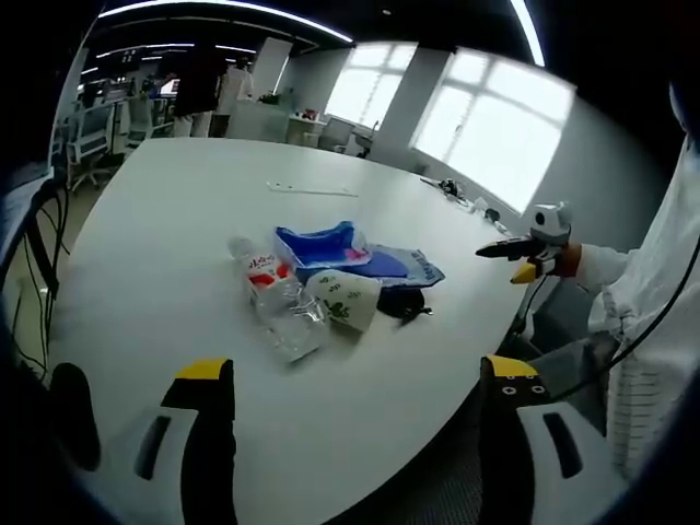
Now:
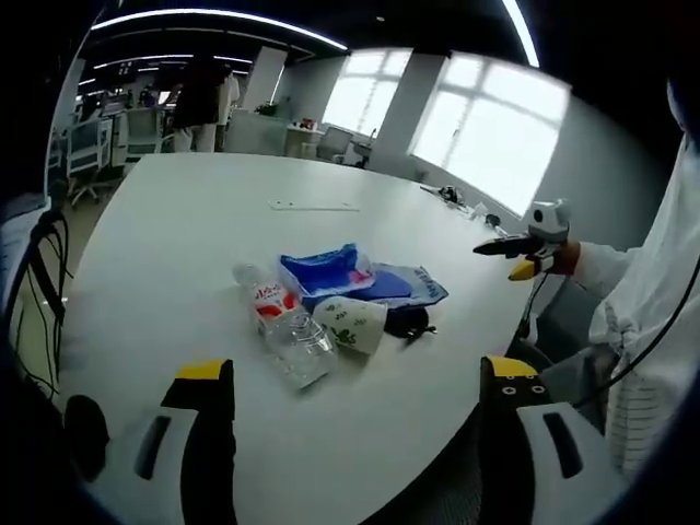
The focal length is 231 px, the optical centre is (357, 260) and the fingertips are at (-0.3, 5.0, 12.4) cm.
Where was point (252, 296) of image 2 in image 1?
[245, 266]
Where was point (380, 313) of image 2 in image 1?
[374, 287]
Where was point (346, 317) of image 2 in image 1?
[339, 290]
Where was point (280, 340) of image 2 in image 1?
[272, 312]
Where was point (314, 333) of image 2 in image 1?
[306, 303]
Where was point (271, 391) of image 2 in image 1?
[262, 364]
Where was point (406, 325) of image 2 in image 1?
[401, 305]
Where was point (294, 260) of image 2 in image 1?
[290, 232]
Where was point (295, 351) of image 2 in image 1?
[287, 323]
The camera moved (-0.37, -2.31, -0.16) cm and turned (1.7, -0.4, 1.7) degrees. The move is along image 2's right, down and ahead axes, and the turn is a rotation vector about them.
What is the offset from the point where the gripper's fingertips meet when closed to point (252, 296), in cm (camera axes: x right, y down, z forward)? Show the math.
Same point in image 1: (245, 266)
Lens distortion: too large to triangulate
Depth: about 23.6 cm
Right of the camera: about -11.7 cm
Down from the camera: about 4.0 cm
From the fingertips = (right, down, depth) - fingertips = (-11.7, 4.0, 23.6) - (-0.3, 5.0, 12.4) = (-11.4, -1.0, 11.2) cm
Is that point where the fingertips would close? no
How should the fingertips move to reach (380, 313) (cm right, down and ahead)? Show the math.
Same point in image 1: (374, 287)
Lens distortion: small
Without the rotation = (374, 287) rotated by (-1.7, 0.4, -1.7) degrees = (377, 293)
Disparity in y = 293 - 313 = -20 px
Pixels from centre = 293 - 260 = 33 px
Depth = (focal length * move down - pixels from centre * move ahead) / disparity = (231 * (-2.31) - 33 * (-0.16)) / (-20) = (-533.61 - (-5.28)) / (-20) = -528.33 / (-20) = 26.4 cm
Right of the camera = (x - centre x) * depth / focal length = (380 - 357) * 26.4 / 231 = 2.6 cm
Down from the camera = (y - centre y) * depth / focal length = (313 - 260) * 26.4 / 231 = 6.1 cm
From the fingertips = (right, down, depth) - fingertips = (2.6, 6.1, 26.4) - (-0.3, 5.0, 12.4) = (2.9, 1.1, 14.0) cm
Is that point where the fingertips would close? no
